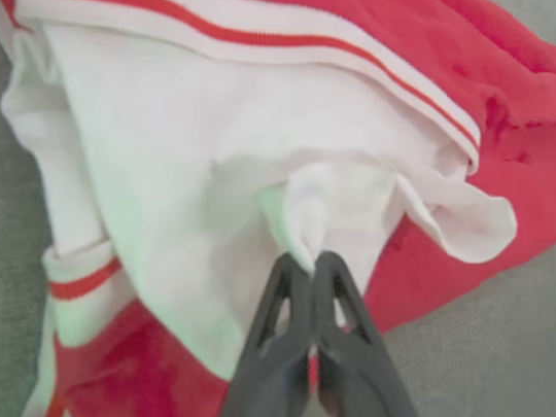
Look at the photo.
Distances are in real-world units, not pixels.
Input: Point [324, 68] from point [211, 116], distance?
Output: approx. 5.5 cm
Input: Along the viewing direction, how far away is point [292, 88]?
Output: approx. 16.4 cm
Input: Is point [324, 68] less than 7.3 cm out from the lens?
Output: nope
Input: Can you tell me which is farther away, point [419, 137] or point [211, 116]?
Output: point [419, 137]
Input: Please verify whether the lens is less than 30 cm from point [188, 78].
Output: yep
